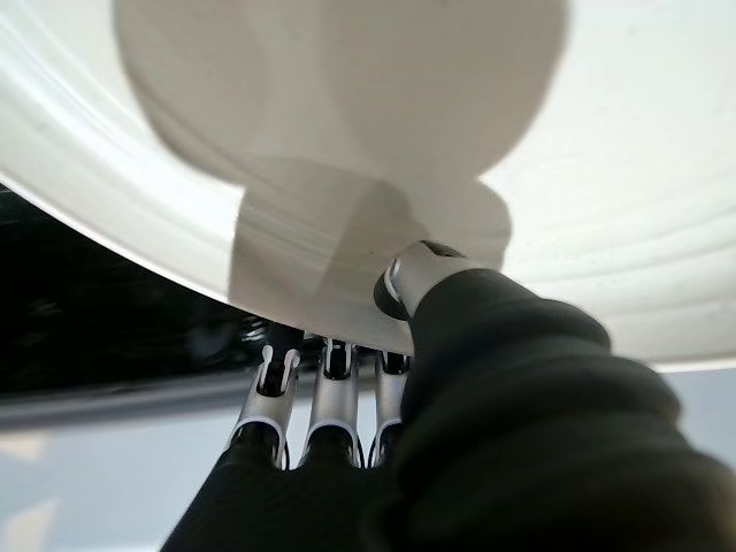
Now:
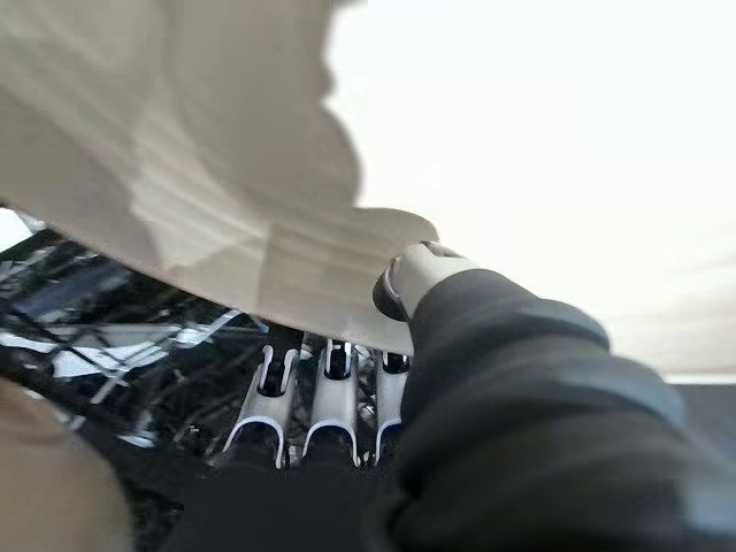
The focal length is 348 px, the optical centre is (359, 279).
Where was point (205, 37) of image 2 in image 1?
out of view
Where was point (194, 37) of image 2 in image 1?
out of view
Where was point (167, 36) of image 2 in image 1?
out of view
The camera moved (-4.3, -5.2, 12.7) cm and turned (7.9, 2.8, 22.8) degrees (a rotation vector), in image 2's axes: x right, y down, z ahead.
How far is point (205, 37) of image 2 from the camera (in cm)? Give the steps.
Same point in image 1: out of view, so can't triangulate
Estimated depth ≈ 8.7 cm
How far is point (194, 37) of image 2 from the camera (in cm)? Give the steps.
Same point in image 1: out of view, so can't triangulate
Estimated depth ≈ 8.7 cm
